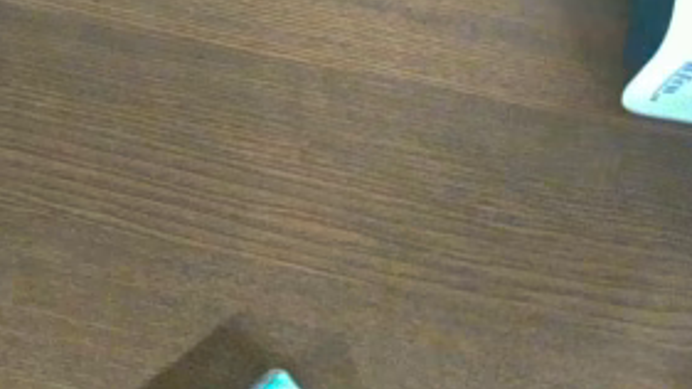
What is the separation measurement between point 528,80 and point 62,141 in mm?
238

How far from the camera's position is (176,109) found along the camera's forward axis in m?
0.387

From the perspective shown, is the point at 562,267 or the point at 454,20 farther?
the point at 454,20

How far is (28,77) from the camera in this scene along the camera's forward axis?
375 mm

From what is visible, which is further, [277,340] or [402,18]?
[402,18]

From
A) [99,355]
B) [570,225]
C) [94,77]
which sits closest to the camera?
[99,355]

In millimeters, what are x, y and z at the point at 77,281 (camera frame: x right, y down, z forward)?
(-122, 40, 351)

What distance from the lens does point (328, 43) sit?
0.416m

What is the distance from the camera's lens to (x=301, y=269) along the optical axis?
1.236 feet

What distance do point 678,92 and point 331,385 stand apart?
0.219 m

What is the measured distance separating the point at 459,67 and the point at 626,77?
0.083 m

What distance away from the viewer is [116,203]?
14.41 inches

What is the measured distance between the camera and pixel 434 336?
0.381 meters

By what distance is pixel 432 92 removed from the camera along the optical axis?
420mm

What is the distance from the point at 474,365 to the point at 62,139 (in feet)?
0.720

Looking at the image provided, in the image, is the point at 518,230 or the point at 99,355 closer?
the point at 99,355

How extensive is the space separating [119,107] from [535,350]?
22.7cm

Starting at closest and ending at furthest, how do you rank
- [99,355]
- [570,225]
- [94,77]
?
[99,355] < [94,77] < [570,225]

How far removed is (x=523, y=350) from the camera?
389 mm

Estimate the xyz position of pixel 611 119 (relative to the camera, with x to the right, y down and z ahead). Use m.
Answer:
(0.131, -0.038, 0.437)

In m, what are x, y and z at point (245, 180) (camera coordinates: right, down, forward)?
(-0.049, -0.006, 0.384)

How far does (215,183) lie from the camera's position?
1.246 ft

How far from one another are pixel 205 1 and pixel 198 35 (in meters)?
0.020
